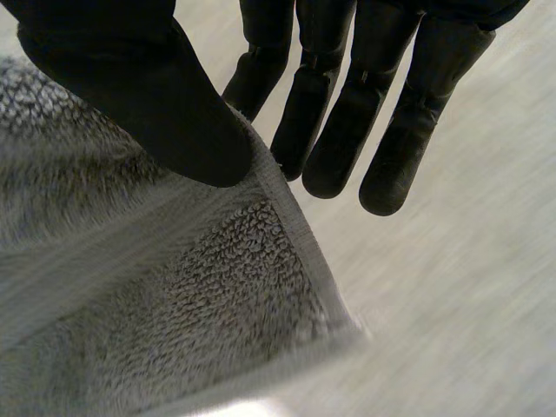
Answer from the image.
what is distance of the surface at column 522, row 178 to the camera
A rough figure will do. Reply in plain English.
48 cm.
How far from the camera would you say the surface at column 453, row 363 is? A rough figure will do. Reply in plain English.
The depth is 48 cm.
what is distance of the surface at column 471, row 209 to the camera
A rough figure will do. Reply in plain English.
The camera is 49 cm from the surface at column 471, row 209.
